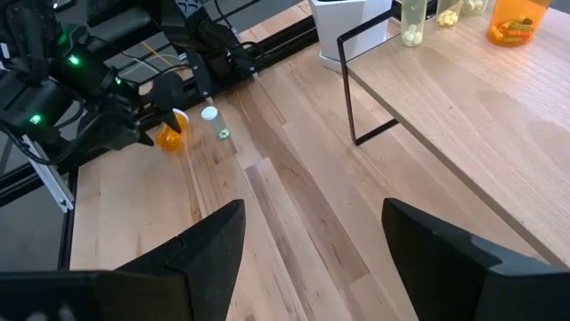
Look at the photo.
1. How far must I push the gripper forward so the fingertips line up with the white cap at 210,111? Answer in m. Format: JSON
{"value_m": 0.38}
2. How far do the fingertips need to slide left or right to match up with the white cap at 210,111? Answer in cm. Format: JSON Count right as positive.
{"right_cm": -14}
